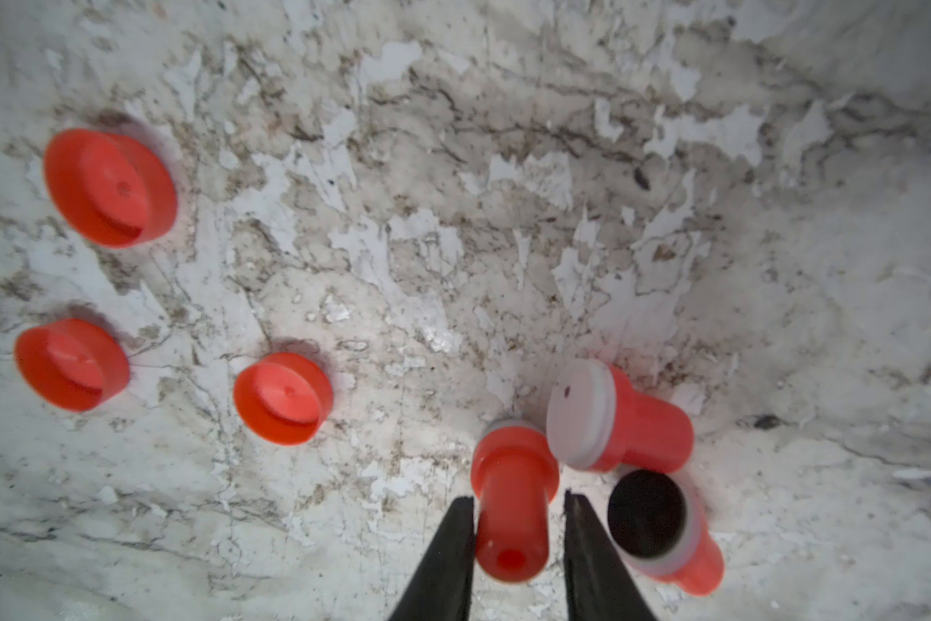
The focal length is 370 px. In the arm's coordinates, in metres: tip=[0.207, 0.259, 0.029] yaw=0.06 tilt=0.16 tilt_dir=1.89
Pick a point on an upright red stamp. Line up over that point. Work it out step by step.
Upright red stamp: at (510, 531)
Where the gripper would land: (511, 520)
Error right in the picture ≈ 0.001 m
Error up in the picture ≈ 0.011 m, after correcting for the viewing angle (in raw pixels, the point is below the landing spot)
Picture right, in the arm's axes = (cos(yaw), sin(yaw)) = (cos(0.06), sin(0.06)) = (0.998, 0.060)
Picture up, in the arm's axes = (-sin(yaw), cos(yaw)) = (-0.060, 0.998)
Move = error right * picture right + error up * picture up = 0.001 * (0.998, 0.060) + 0.011 * (-0.060, 0.998) = (0.000, 0.011) m
Target = tip + move = (0.207, 0.259) + (0.000, 0.011) = (0.207, 0.270) m
Distance to move = sqrt(0.000^2 + 0.011^2) = 0.011 m
Lined up before moving (within 0.02 m)? 0.011 < 0.02, so yes
